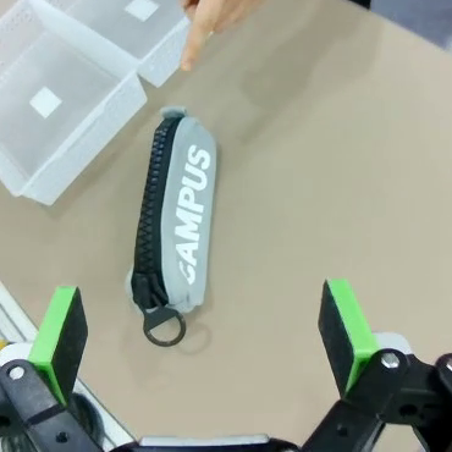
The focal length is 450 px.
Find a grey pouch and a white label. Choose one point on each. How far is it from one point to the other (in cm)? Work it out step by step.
Grey pouch: pixel (166, 280), depth ≈ 40.7 cm
White label: pixel (44, 100), depth ≈ 63.3 cm
Gap in the image plane ≈ 28.5 cm
Depth gap = 63.3 - 40.7 = 22.6 cm
Straight-line distance = √(gap in the image plane² + depth gap²) = √(28.5² + 22.6²) = 36.4 cm
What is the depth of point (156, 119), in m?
0.57
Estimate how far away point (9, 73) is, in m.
0.68
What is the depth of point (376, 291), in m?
0.42
